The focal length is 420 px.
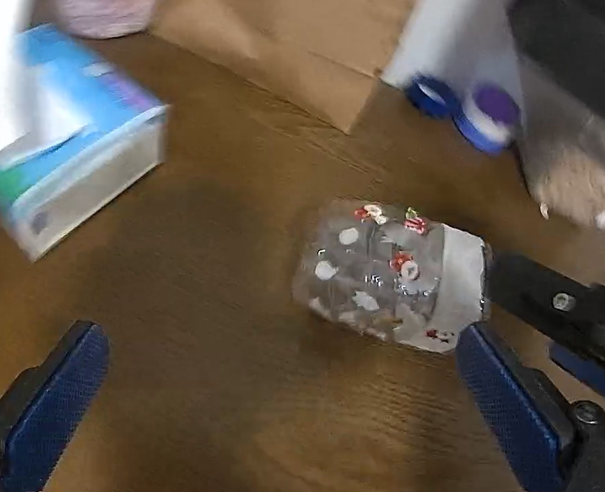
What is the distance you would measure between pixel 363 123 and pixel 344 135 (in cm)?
3.0

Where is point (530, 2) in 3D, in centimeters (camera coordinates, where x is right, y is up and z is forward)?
(16.9, 17.0, 23.0)

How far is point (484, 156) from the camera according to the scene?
37.0 cm

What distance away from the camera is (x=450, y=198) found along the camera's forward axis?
32.0cm

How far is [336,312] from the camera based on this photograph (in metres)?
0.217

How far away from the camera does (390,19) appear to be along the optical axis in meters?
0.283

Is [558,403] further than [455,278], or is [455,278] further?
[455,278]

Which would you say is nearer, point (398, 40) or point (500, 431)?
point (500, 431)

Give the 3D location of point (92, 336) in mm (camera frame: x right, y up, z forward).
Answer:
(-54, -25, 97)

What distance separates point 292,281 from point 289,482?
0.113m

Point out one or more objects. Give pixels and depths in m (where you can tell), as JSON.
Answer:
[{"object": "clear plastic cup", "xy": [390, 277]}, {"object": "blue tissue box", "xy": [49, 146], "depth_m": 0.175}, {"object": "brown wooden table", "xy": [184, 436], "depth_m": 0.177}]

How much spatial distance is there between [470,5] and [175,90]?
0.296m

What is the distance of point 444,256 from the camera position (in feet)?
0.678

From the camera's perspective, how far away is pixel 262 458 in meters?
0.182

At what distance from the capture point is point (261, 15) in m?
0.309

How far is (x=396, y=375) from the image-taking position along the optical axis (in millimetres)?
225

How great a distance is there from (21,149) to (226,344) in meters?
0.144

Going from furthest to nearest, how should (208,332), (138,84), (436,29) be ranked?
(436,29)
(138,84)
(208,332)
